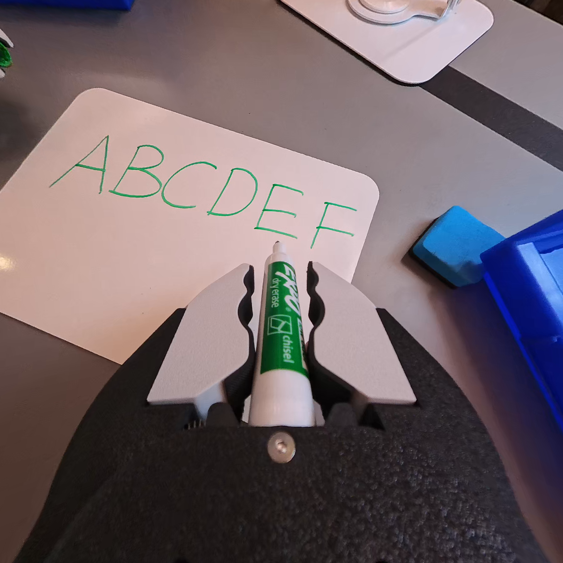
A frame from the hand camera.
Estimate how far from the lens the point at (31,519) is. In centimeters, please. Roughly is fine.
Seen from the camera, the point at (31,519) lies at a depth of 15 cm.
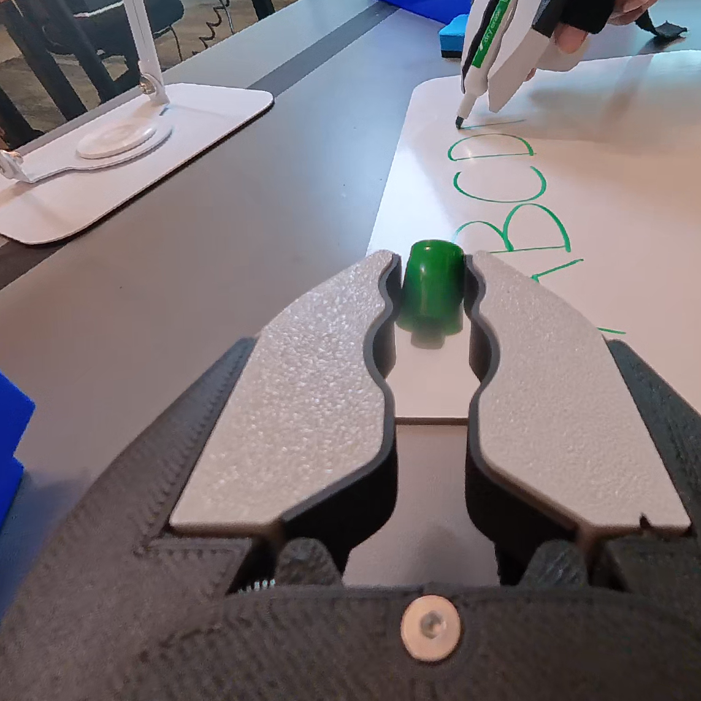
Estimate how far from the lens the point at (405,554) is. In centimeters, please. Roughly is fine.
Seen from the camera, the point at (405,554) lies at a depth of 16 cm.
